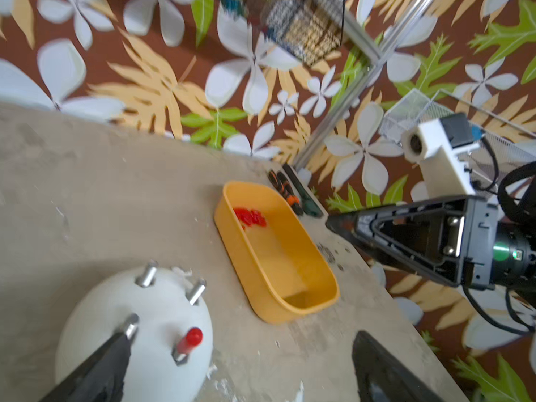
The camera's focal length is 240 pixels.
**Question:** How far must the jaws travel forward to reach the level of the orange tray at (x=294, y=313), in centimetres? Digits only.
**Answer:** 16.7

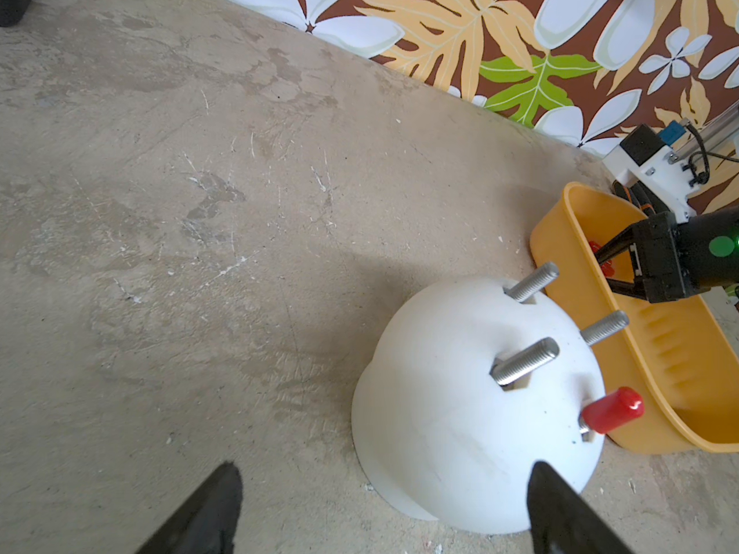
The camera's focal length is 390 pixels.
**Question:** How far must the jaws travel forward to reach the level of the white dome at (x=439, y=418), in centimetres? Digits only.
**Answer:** 5.2

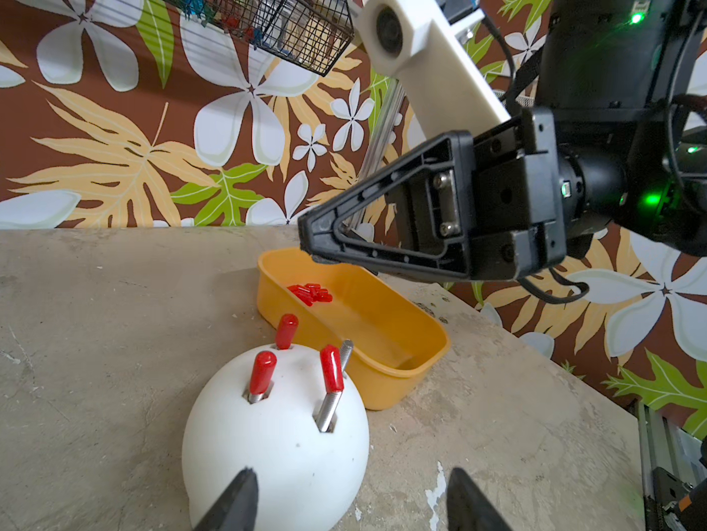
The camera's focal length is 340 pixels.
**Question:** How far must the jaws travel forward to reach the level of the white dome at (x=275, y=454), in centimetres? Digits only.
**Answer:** 5.8

